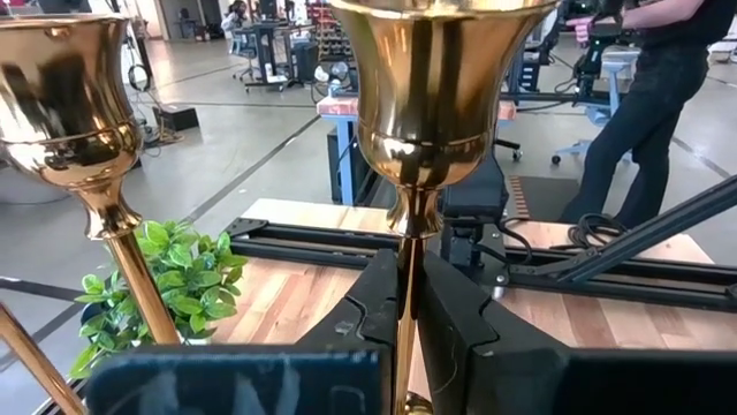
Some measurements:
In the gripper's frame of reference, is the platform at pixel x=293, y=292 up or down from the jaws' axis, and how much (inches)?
Down 8.8 inches.
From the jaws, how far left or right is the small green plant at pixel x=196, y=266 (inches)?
Left 7.1 inches.
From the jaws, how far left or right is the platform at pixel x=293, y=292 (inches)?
Left 4.7 inches.
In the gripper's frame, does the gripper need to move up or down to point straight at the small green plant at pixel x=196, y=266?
Down.
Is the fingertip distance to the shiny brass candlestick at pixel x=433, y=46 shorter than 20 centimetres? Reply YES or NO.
YES.
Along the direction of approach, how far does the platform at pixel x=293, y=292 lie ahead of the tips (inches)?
Roughly 13.6 inches.
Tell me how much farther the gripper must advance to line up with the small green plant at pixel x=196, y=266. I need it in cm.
Roughly 22.1 centimetres.
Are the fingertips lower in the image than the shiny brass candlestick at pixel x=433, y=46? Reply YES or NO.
YES.
